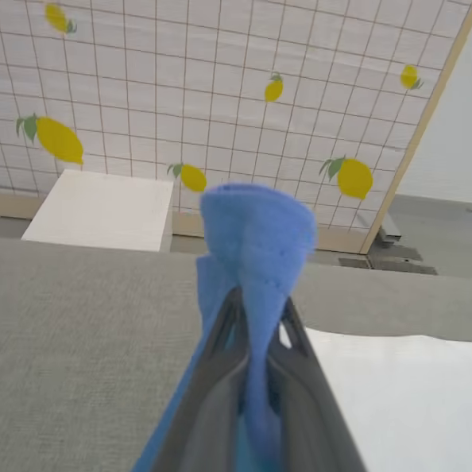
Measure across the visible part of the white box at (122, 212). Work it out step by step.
Real span ≈ 23.2 cm
Edges: (42, 204), (170, 217)
Apparent span = √((170 - 42)² + (217 - 204)²) = 129 px
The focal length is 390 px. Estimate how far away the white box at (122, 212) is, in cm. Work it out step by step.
Depth = focal length × real span / apparent span = 390 × 23.2 / 129 = 70.1 cm
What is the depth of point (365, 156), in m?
0.785
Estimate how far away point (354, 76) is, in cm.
67.9
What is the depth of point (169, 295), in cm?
30.6
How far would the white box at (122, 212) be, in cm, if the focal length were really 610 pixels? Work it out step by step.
Depth = focal length × real span / apparent span = 610 × 23.2 / 129 = 109.7 cm
